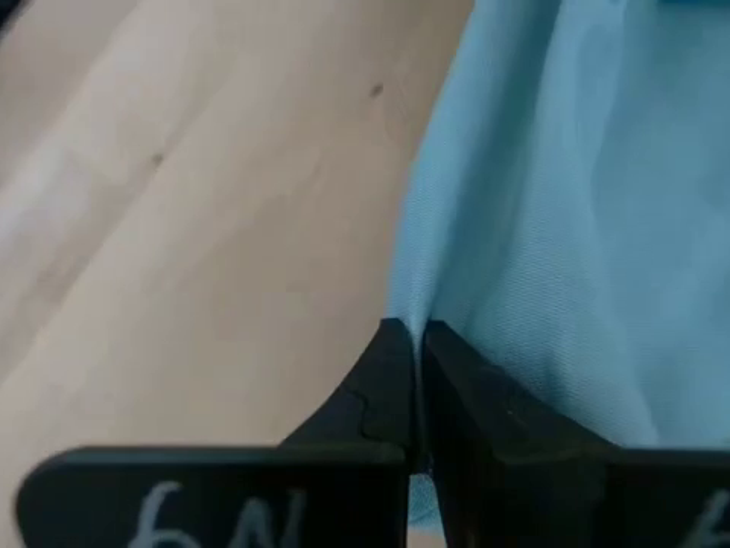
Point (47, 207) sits 17.0 centimetres from the camera.
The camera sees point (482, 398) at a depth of 7.2 centimetres.
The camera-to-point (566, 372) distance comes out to 10.5 centimetres.
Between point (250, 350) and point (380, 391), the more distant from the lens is point (250, 350).
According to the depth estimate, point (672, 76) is 13.1 centimetres from the camera.
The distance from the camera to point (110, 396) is 15.4 centimetres.
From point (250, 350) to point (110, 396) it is 4.9 centimetres.
